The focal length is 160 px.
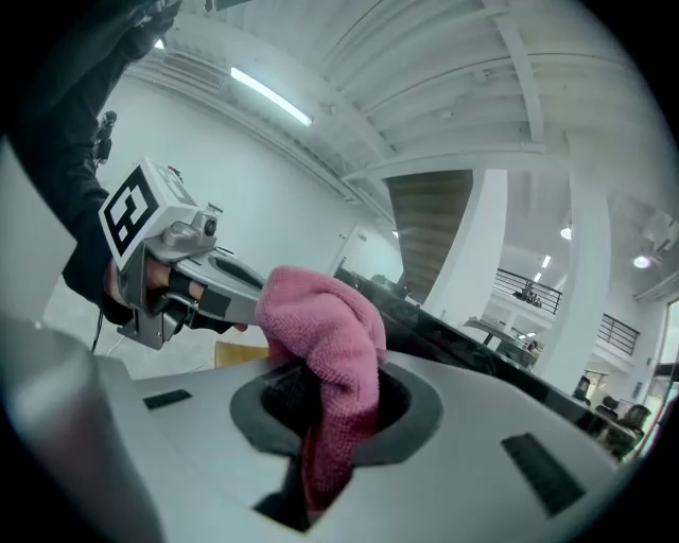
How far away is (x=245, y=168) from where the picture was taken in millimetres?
2343

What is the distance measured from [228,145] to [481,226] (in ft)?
12.36

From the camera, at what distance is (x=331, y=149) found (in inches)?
91.65

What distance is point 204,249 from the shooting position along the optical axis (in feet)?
0.43

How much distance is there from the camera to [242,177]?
7.797 feet

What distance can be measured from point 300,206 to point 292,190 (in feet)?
1.15

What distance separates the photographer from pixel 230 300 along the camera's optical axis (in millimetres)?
110

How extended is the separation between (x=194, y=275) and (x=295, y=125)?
10.120ft

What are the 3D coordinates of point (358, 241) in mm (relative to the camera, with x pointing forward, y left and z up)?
(3929, -530, 671)

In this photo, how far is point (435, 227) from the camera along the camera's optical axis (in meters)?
2.10

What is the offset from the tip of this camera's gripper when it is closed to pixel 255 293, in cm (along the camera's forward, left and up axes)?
(1.8, 6.1, 3.2)

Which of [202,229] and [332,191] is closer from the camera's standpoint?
[202,229]

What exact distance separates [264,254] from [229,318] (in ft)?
10.49

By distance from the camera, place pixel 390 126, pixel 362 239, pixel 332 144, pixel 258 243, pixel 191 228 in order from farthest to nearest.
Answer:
pixel 362 239 → pixel 258 243 → pixel 332 144 → pixel 390 126 → pixel 191 228

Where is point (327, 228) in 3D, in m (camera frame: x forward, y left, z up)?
(3.451, 0.207, 0.871)

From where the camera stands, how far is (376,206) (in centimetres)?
303.9

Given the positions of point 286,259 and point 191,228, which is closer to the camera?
point 191,228

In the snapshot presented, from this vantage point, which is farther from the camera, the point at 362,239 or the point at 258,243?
the point at 362,239

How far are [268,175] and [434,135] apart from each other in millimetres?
2645

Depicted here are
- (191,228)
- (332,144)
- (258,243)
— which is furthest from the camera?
(258,243)

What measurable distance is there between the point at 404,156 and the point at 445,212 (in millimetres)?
907

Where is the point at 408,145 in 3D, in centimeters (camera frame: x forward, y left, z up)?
(157.9, -88.1, 149.5)

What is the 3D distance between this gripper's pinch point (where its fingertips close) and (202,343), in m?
1.76

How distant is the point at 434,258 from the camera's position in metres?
2.42

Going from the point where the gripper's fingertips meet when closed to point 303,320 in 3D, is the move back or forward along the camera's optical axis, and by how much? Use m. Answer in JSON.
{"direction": "back", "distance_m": 0.032}

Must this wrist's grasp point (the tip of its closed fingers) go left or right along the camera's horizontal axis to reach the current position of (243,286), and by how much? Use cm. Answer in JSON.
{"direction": "left", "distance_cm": 7.1}

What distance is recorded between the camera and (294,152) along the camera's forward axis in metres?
2.31
